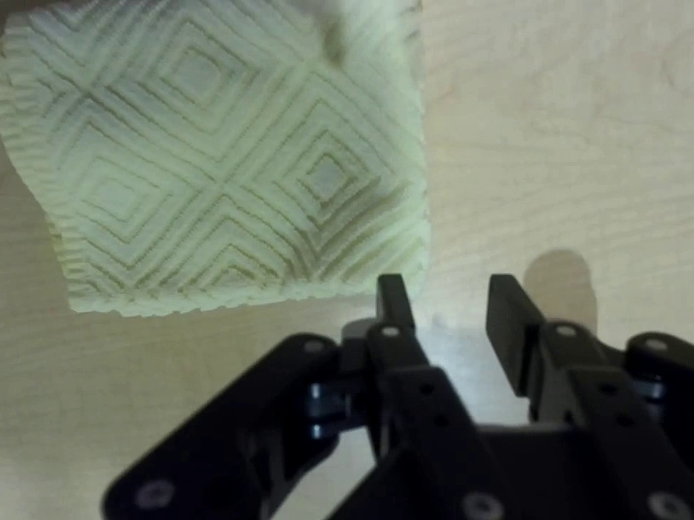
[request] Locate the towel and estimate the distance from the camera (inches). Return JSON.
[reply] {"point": [213, 144], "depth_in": 10.6}
